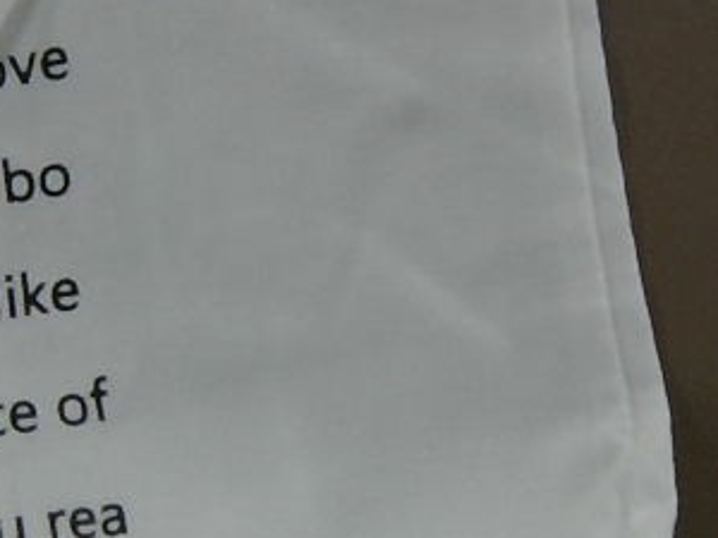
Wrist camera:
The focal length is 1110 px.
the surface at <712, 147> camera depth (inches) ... 7.8
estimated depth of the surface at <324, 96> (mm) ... 212
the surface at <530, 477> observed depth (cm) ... 20.2
